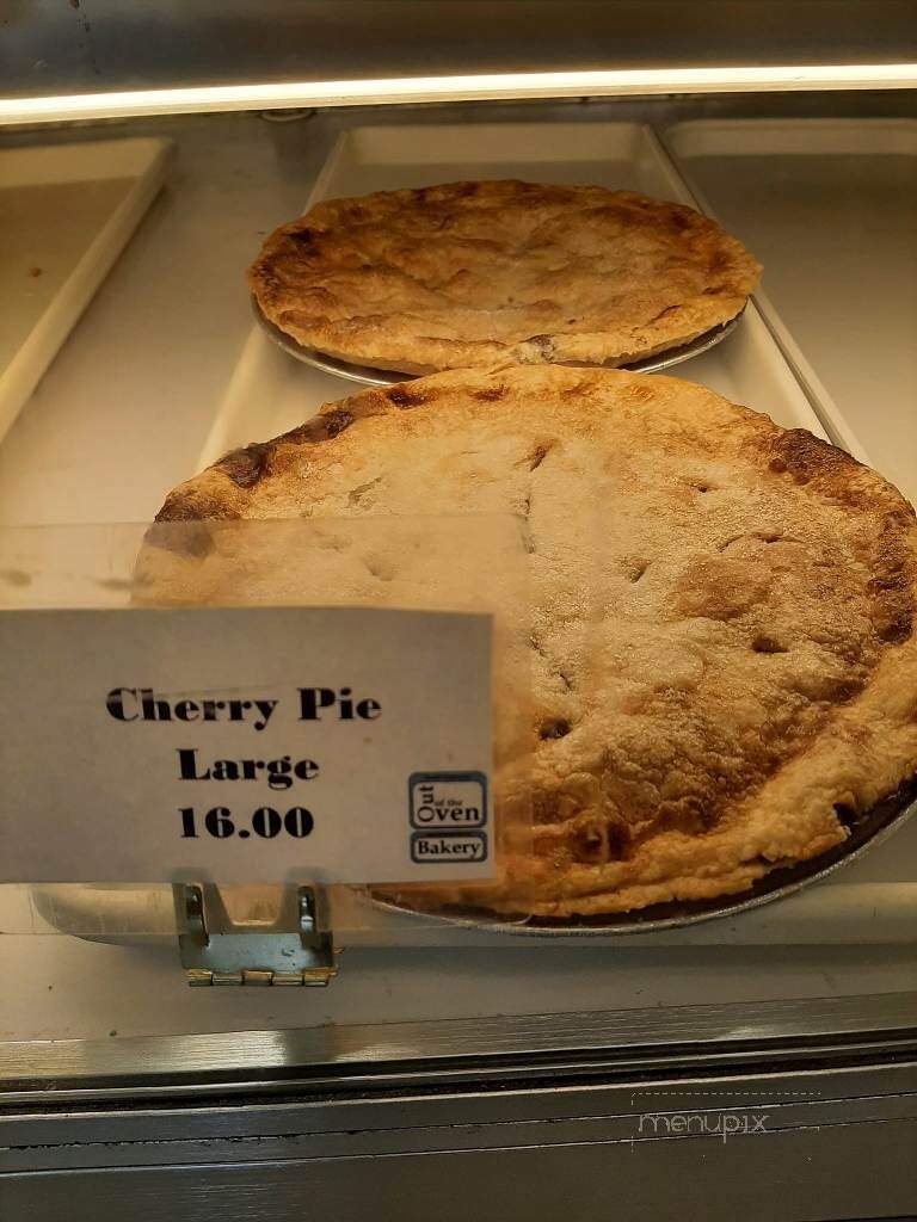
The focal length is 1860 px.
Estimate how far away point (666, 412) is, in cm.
75.6
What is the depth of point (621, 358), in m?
0.803
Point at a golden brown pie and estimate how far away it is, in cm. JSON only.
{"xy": [498, 276], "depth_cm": 90.9}
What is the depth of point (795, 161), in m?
0.967
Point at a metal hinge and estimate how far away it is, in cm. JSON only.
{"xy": [253, 943], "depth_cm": 51.0}
